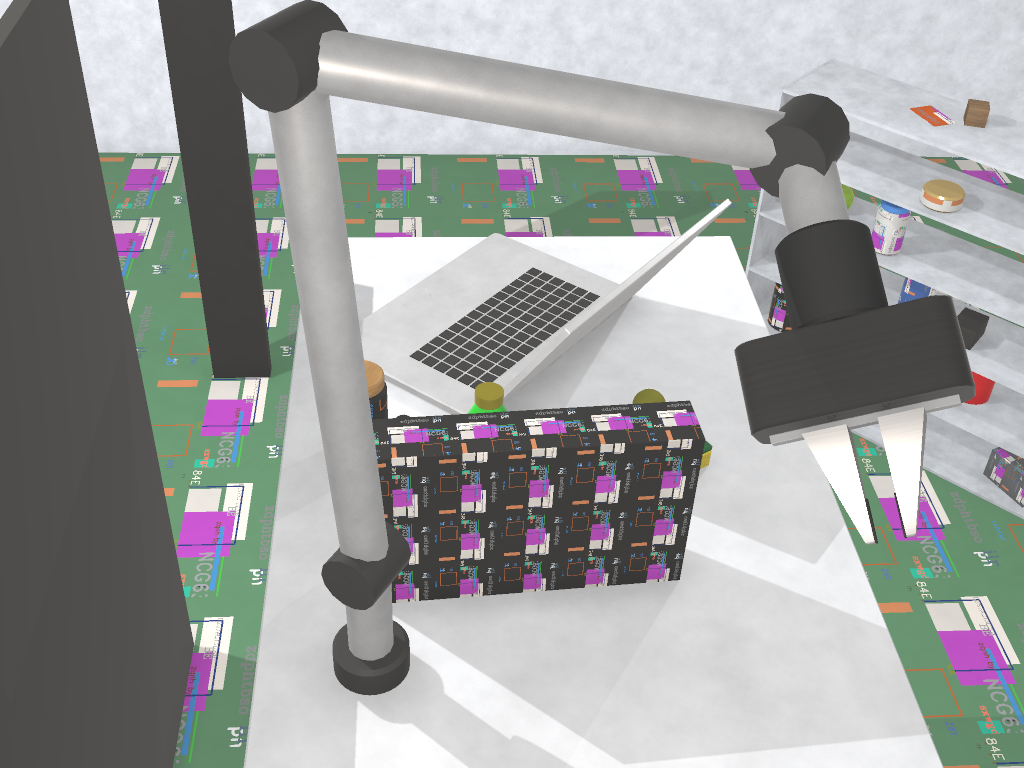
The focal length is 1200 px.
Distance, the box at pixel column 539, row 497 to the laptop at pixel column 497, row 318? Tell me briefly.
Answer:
477 mm or so.
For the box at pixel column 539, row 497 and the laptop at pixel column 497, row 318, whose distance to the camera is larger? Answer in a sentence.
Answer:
The laptop is more distant.
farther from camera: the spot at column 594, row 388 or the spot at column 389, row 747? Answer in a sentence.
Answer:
The spot at column 594, row 388 is the more distant one.
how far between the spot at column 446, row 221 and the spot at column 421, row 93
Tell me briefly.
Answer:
About 2771 mm.
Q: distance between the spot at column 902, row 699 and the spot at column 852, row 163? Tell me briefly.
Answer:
Roughly 1719 mm.
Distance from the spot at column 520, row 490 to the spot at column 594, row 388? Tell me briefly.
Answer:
Around 379 mm.
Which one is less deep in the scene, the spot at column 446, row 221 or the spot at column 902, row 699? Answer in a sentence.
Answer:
It's the spot at column 902, row 699.
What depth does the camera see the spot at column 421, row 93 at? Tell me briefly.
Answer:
Estimated at 771 mm.
